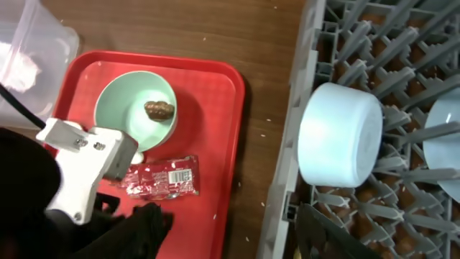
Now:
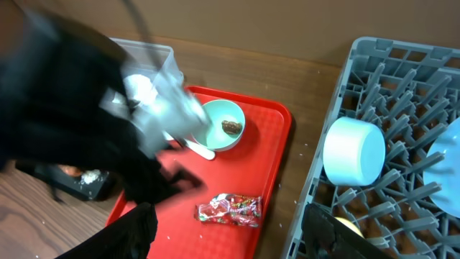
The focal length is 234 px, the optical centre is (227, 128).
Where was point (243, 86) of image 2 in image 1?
[170, 42]
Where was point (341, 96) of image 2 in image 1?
[314, 46]
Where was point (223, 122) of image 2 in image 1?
[147, 106]
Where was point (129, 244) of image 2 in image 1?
on the gripper
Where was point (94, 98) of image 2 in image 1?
moved
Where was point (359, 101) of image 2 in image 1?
[335, 47]
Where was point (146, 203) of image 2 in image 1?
on the gripper
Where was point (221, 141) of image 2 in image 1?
[149, 133]
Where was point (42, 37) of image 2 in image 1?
moved
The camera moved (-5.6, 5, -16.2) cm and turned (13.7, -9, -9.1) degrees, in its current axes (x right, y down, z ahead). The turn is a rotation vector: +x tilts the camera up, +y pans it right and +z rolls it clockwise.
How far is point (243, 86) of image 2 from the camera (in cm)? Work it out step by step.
Match in image 1: (170, 42)
Lens distortion: small
Without the rotation = (170, 42) rotated by (-13.7, 9, 9.1) degrees = (219, 98)
Disparity in x = 219 − 243 = -24 px
Pixels from centre = 219 − 227 = -8 px
Depth = (focal length × move right − pixels from centre × move ahead) / disparity = (234 × (-5.6) − (-8) × (-16.2)) / (-24) = (-1310.4 − 129.6) / (-24) = -1440 / (-24) = 60.0 cm
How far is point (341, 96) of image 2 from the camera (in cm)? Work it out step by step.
Match in image 1: (314, 46)
Lens distortion: small
Without the rotation = (314, 46) rotated by (-13.7, 9, 9.1) degrees = (361, 119)
Disparity in y = 119 − 96 = 23 px
Pixels from centre = 119 − 128 = -9 px
Depth = (focal length × move down − pixels from centre × move ahead) / disparity = (234 × 5 − (-9) × (-16.2)) / 23 = (1170 − 145.8) / 23 = 1024.2 / 23 = 44.5 cm
